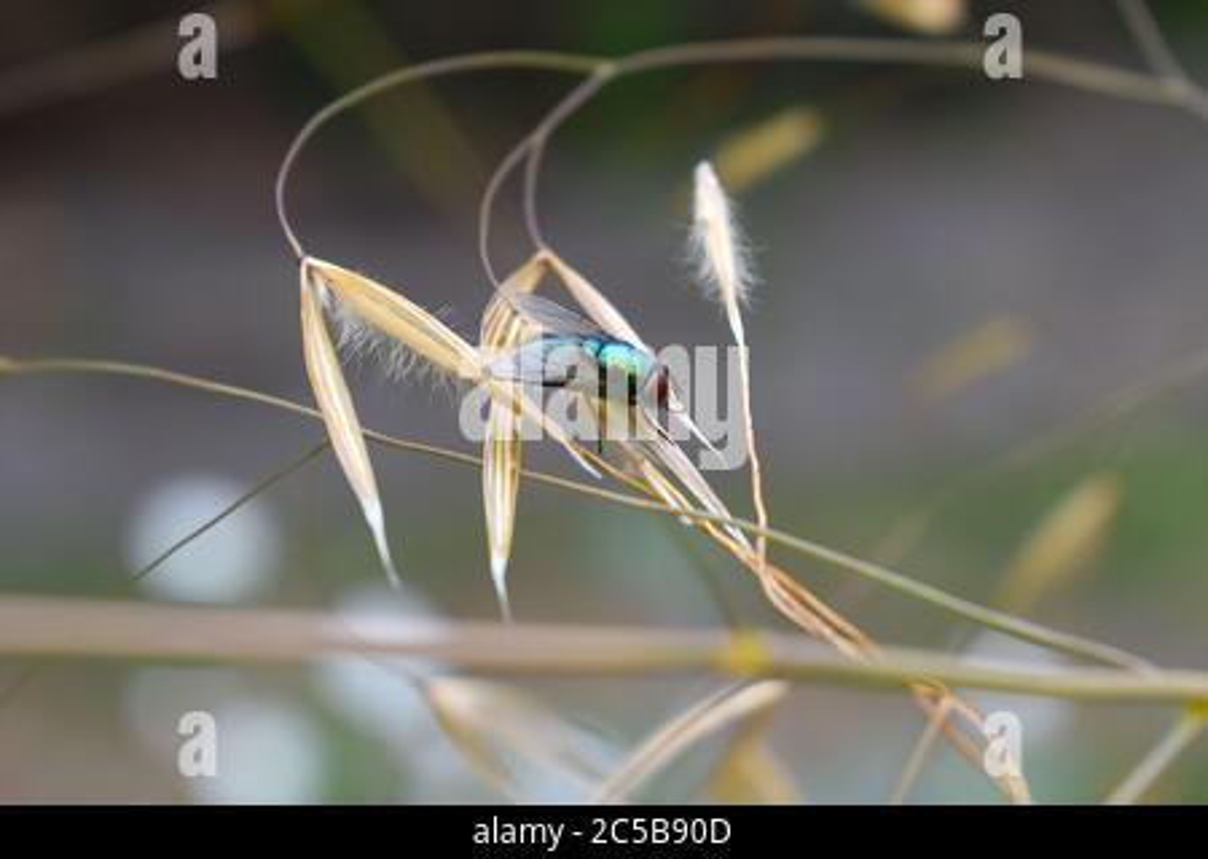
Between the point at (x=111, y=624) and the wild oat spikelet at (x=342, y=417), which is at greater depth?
wild oat spikelet at (x=342, y=417)
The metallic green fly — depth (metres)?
0.141
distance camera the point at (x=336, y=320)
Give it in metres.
0.137
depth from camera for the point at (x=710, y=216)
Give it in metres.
0.149
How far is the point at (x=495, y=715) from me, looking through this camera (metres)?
0.151
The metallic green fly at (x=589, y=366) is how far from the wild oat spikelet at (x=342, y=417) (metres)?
0.013
